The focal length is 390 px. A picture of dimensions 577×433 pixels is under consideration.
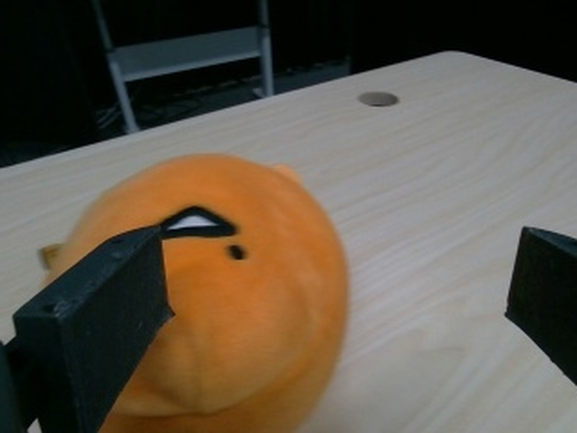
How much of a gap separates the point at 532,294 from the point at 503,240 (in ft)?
0.677

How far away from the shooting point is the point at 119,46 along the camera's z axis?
181.6 cm

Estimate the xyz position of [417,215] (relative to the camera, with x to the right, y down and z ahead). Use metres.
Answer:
(0.099, -0.001, 0.297)

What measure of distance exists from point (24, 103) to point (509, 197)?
165.5cm

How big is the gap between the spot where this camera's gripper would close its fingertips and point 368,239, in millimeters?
171

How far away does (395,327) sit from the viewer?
0.721 ft

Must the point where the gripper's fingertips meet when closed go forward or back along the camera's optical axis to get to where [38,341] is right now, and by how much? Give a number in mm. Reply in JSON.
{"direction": "back", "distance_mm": 54}

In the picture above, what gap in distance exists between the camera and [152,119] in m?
2.067

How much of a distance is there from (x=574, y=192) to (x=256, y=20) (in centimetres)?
198.9

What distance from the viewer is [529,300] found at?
90 millimetres

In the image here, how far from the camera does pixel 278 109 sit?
464 mm

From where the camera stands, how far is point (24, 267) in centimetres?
27.2

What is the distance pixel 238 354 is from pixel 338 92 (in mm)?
443

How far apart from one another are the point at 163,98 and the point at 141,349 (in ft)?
7.822

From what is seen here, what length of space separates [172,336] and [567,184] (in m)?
0.349

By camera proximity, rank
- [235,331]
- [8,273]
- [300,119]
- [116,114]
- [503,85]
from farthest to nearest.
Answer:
[116,114] → [503,85] → [300,119] → [8,273] → [235,331]

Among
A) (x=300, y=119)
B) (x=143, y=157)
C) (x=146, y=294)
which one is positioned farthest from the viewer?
(x=300, y=119)

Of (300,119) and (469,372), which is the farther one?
(300,119)

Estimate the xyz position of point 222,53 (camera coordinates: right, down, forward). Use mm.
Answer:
(-333, -831, 2002)

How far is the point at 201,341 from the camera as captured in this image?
0.103 metres

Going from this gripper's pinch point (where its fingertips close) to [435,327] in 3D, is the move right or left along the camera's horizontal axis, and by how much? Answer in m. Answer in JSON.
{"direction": "right", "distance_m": 0.070}

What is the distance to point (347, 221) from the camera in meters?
0.295

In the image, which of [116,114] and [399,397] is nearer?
[399,397]

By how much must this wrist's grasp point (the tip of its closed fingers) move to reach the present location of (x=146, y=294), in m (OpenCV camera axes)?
(-0.045, 0.010, -0.026)

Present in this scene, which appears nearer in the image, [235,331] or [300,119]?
[235,331]

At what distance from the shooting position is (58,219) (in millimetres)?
314

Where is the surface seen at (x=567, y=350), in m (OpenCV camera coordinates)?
(0.058, 0.028, 0.079)
